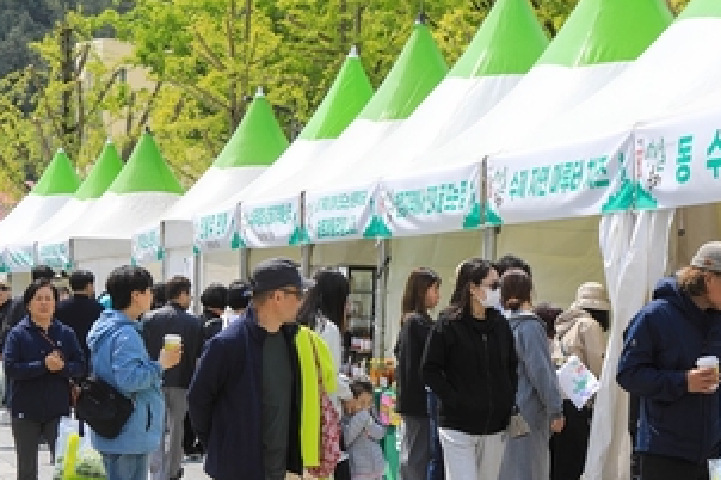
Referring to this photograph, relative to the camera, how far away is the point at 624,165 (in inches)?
432

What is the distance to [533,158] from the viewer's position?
1230 centimetres

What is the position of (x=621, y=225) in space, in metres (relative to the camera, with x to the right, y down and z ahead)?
(1.62, -0.09, 11.04)

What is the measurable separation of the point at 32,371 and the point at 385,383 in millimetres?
3630

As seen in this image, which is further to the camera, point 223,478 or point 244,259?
point 244,259

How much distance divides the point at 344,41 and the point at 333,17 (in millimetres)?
586

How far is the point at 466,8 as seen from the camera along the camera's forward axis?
3147 centimetres

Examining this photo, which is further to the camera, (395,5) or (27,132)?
(27,132)

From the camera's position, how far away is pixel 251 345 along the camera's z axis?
25.9ft

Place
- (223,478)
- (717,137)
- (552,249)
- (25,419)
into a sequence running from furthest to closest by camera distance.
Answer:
(552,249), (25,419), (717,137), (223,478)

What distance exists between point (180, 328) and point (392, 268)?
531 centimetres

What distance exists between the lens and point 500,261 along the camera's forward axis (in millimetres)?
11879

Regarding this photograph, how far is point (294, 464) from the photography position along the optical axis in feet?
26.5

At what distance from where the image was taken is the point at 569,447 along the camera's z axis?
455 inches

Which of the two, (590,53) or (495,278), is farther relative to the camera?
(590,53)

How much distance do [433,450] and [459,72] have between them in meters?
5.99

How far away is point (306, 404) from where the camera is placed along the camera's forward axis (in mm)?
8027

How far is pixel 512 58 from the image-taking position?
17.4 m

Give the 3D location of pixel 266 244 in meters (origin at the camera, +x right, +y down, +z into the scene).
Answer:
(-1.00, 0.05, 19.40)

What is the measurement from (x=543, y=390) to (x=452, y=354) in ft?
3.22

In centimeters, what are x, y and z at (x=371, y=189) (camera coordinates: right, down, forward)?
(10, -44, 1581)

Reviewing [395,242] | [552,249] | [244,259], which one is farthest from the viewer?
[244,259]

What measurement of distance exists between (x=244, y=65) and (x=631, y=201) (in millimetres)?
26883
